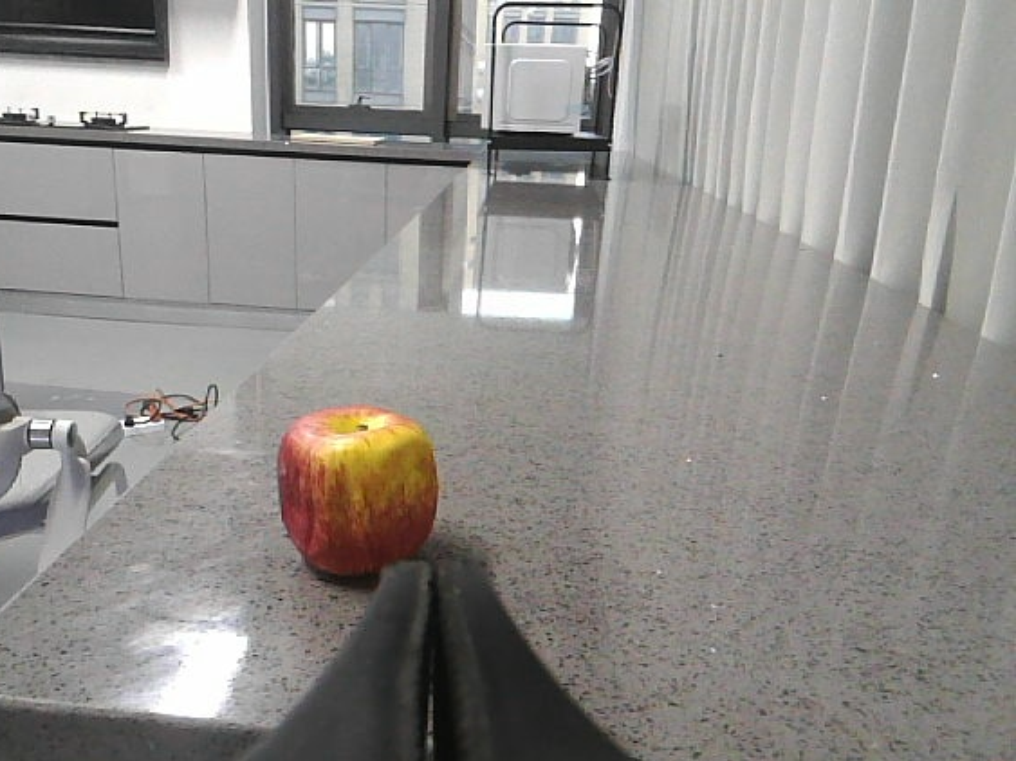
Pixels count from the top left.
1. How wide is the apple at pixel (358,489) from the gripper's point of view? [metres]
Around 0.070 metres, I'd say.
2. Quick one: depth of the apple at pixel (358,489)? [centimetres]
Maybe 36.6 centimetres.
